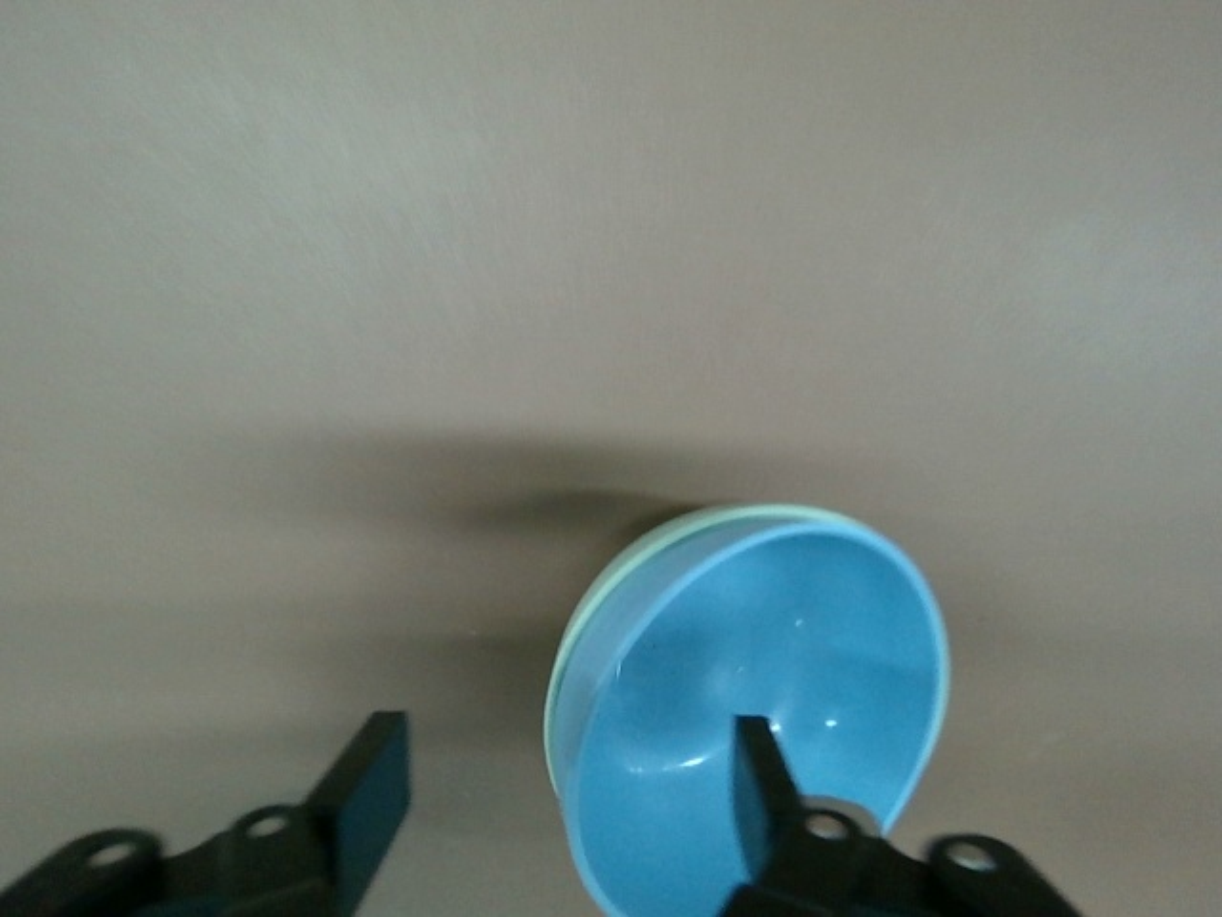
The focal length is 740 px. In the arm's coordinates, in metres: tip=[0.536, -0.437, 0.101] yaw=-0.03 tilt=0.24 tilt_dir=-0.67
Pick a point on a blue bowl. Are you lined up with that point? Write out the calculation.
Blue bowl: at (787, 616)
Going straight down, the gripper lands at: (529, 574)
Error right in the image ≈ 0.091 m
Error up in the image ≈ -0.017 m
Image right, in the arm's axes = (cos(yaw), sin(yaw)) = (cos(-0.03), sin(-0.03)) = (1.000, -0.030)
Image up, in the arm's axes = (-sin(yaw), cos(yaw)) = (0.030, 1.000)
Move = error right × image right + error up × image up = 0.091 × (1.000, -0.030) + (-0.017) × (0.030, 1.000) = (0.090, -0.020) m
Target = tip + move = (0.536, -0.437) + (0.090, -0.020) = (0.626, -0.457) m
Distance to move = √(0.090² + (-0.020)²) = 0.092 m
Lined up (within 0.02 m)? 0.092 ≥ 0.02, so no
